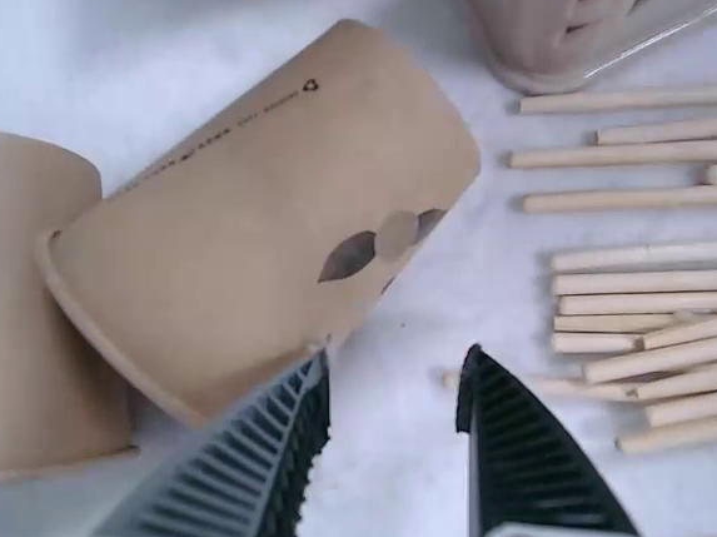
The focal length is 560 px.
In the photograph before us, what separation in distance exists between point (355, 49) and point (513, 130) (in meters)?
0.064

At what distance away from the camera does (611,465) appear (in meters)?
0.151

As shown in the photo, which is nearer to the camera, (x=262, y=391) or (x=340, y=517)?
(x=262, y=391)

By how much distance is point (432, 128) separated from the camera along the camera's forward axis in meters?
0.120

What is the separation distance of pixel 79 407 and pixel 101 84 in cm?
11.3

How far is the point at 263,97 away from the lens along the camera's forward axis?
121mm

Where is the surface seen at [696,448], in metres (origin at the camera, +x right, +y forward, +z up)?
(0.087, 0.146, -0.047)

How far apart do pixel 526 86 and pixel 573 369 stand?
0.081 meters

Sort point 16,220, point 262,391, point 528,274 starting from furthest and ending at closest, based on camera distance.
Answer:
point 528,274 > point 16,220 > point 262,391

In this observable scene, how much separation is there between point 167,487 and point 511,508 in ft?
0.169

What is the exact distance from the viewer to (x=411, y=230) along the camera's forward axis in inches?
4.91

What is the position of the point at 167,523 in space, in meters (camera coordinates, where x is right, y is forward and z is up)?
(-0.027, 0.080, -0.036)

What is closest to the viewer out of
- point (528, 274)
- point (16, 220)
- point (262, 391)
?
point (262, 391)

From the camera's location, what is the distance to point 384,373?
0.543 feet

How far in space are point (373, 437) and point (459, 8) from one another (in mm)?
130

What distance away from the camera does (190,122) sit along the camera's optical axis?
0.186 meters

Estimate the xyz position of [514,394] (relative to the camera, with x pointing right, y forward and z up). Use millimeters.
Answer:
(30, 108, -24)

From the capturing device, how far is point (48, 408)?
0.133 m

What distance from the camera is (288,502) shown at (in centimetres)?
9.6

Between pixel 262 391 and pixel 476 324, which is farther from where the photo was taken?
pixel 476 324

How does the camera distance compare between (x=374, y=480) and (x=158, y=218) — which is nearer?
(x=158, y=218)

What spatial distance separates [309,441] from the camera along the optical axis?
0.360 ft

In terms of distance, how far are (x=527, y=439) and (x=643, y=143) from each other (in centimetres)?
9.8
